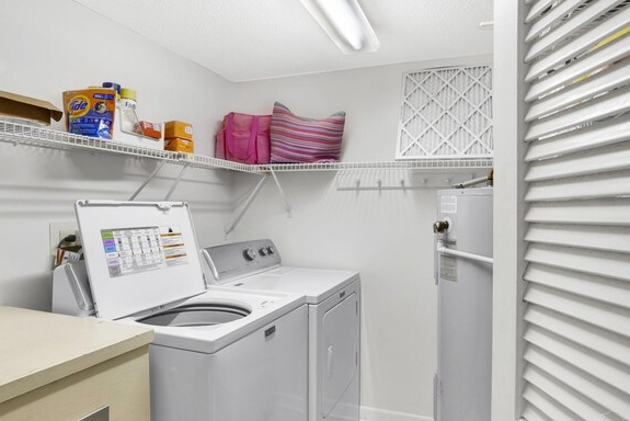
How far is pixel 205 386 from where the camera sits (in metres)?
1.40

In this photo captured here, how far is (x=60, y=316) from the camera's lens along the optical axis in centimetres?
154

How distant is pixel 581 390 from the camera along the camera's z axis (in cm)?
57

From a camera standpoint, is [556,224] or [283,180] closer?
[556,224]

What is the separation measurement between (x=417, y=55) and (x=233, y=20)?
4.25ft

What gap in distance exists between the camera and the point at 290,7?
2.12 meters

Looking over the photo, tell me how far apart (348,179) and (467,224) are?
1.30 m

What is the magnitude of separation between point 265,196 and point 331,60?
46.1 inches

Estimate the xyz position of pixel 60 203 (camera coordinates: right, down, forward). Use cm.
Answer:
(-129, -4, 197)

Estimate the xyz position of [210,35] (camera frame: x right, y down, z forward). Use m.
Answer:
(-0.65, -1.09, 2.47)

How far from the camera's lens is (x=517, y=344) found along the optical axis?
2.33 ft

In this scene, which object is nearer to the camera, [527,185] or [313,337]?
[527,185]

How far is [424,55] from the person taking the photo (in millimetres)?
2785

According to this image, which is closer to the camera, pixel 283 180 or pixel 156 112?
pixel 156 112

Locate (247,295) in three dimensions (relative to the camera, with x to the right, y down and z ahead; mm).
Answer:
(-370, 462, 2135)

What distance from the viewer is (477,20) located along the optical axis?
227 cm

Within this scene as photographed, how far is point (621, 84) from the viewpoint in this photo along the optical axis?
0.52 meters

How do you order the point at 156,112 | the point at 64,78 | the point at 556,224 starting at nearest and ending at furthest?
the point at 556,224 < the point at 64,78 < the point at 156,112

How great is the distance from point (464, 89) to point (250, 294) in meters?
1.89

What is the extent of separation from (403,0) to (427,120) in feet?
2.72

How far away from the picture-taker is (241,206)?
3.32 meters

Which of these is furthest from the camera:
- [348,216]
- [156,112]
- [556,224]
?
[348,216]

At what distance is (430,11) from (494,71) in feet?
5.26
